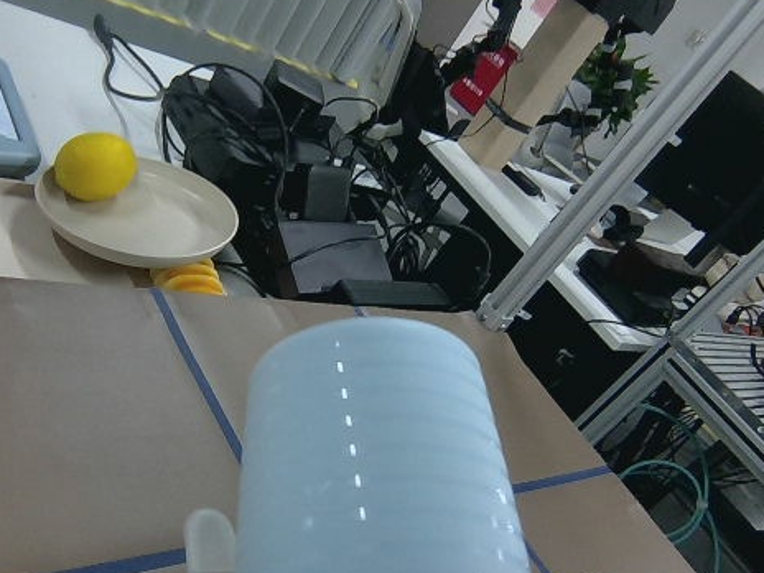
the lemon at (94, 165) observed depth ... 75.0 centimeters
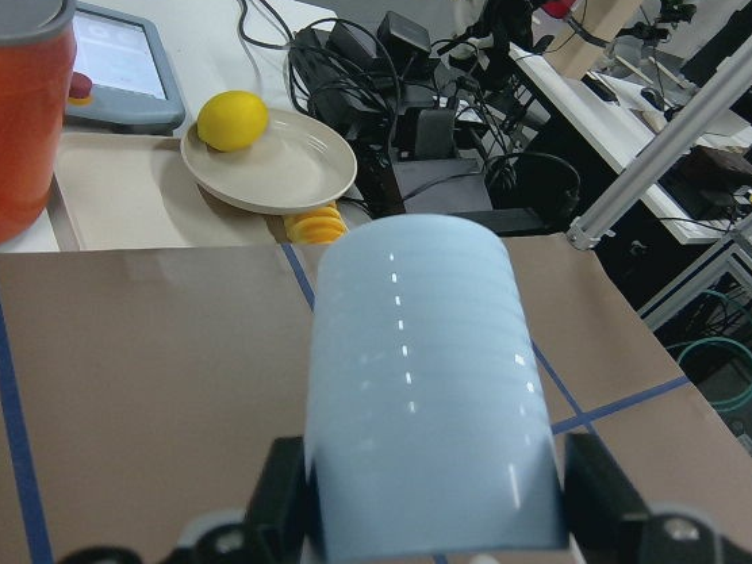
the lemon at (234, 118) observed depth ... 70.3 centimeters
